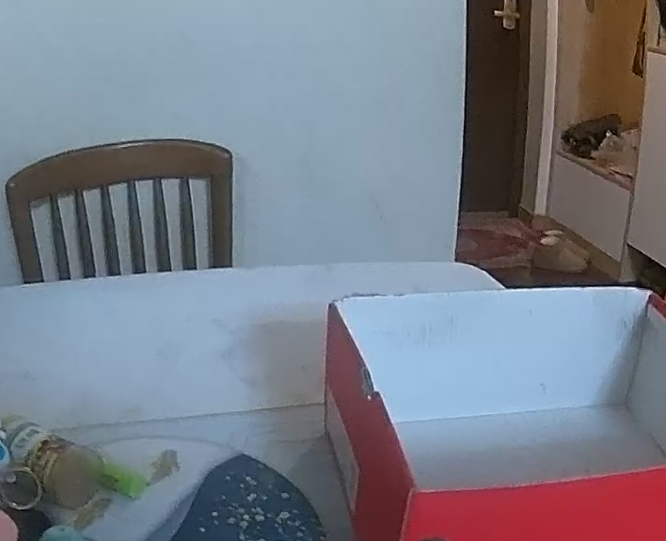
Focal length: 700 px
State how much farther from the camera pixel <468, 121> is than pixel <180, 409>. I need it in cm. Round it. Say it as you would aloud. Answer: two hundred sixty-five centimetres
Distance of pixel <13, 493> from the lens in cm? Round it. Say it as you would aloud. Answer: forty centimetres
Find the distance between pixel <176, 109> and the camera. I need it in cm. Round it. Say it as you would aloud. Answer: one hundred thirty-five centimetres
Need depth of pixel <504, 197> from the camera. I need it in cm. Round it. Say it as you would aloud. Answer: three hundred forty centimetres
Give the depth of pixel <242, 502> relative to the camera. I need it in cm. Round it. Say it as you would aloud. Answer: forty-five centimetres
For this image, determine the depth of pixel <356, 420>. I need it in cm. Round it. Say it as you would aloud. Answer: forty-two centimetres
